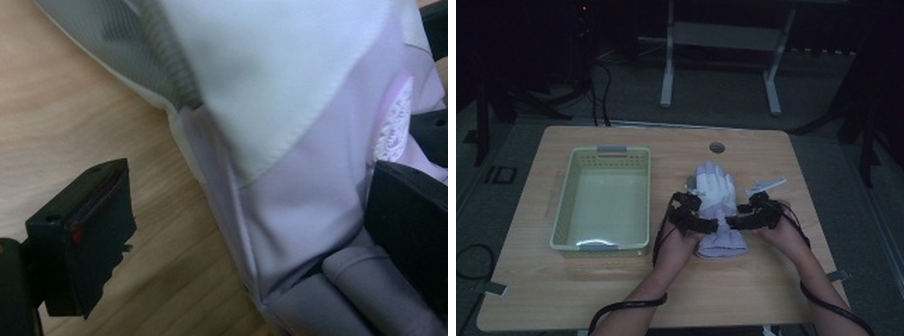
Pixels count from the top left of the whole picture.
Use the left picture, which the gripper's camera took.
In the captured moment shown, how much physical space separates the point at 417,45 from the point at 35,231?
0.387 ft

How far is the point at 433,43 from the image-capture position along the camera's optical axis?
13.5 cm

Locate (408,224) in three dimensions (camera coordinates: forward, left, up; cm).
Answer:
(7.2, -4.4, -1.4)

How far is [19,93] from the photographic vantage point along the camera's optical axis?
0.115 metres

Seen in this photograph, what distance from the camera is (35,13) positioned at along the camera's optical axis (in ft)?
0.425

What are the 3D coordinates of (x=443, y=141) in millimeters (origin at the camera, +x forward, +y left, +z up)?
(93, -67, 8)

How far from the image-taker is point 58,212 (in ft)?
0.209

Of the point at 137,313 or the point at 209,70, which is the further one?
the point at 137,313

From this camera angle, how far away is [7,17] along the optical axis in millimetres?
126

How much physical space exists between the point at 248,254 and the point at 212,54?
53 mm

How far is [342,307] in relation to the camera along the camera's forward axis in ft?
0.252

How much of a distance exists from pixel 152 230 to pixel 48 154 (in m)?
0.047

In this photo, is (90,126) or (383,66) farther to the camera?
(90,126)

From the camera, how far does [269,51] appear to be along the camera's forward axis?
0.246ft

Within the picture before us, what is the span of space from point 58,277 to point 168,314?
5.0 centimetres

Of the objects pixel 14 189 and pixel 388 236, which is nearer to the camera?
pixel 388 236

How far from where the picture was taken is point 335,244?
0.088 metres
